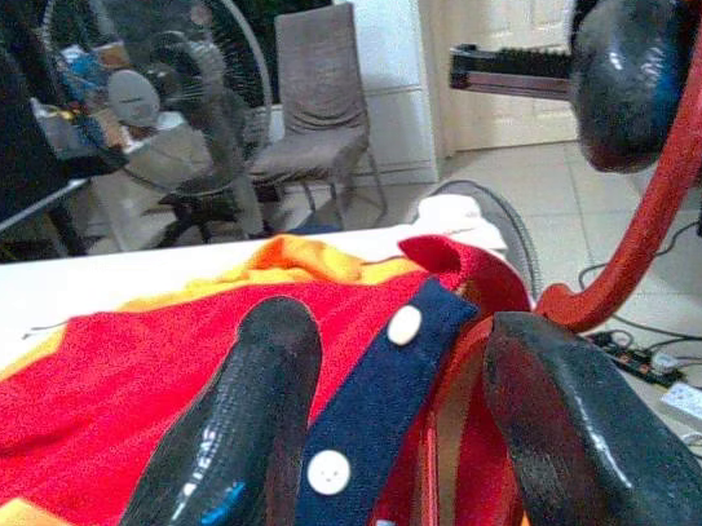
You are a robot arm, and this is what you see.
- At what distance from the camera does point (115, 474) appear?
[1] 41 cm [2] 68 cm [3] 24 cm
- [3] 24 cm
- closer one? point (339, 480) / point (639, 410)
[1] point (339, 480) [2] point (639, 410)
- [2] point (639, 410)
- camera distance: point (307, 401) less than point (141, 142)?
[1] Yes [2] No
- [1] Yes
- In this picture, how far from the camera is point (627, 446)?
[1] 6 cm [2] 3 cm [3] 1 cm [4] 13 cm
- [1] 6 cm
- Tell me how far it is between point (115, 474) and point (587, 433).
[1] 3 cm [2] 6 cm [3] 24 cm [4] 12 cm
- [3] 24 cm
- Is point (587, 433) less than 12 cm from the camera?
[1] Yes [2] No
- [1] Yes
